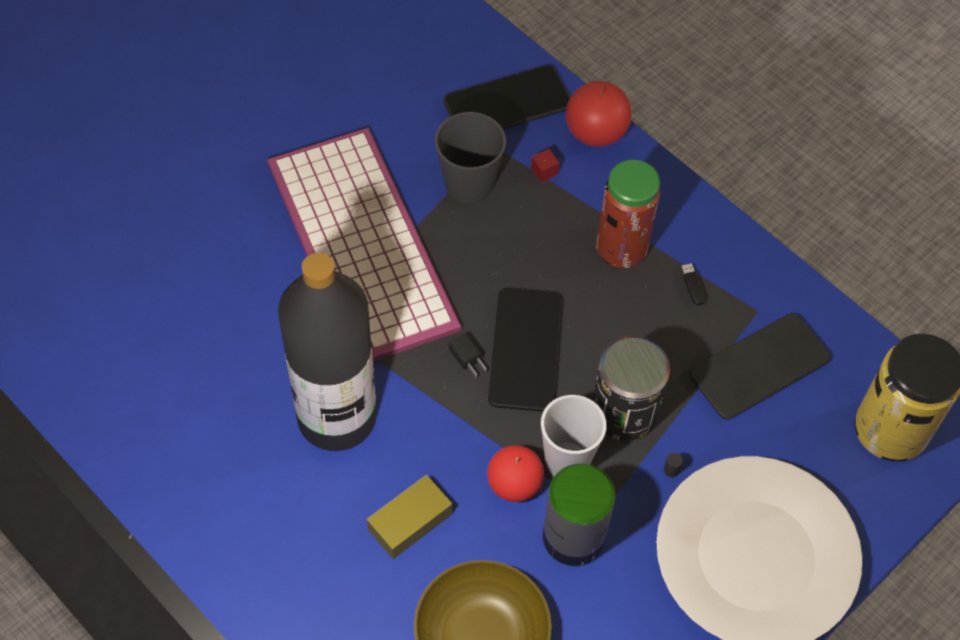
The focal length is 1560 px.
**What's the z-distance of the bottle @ [329, 355] from the camera?**
Looks like 151 cm.

**What's the depth of the can @ [631, 386] in this frame?**
It's 162 cm away.

**Tell me how far it is between the bottle @ [329, 355] and the USB stick @ [693, 285].**
The distance is about 50 cm.

**If you measured straight from the block @ [409, 517] to the can @ [631, 386] with a ruler, what would you get?**
The distance is about 27 cm.

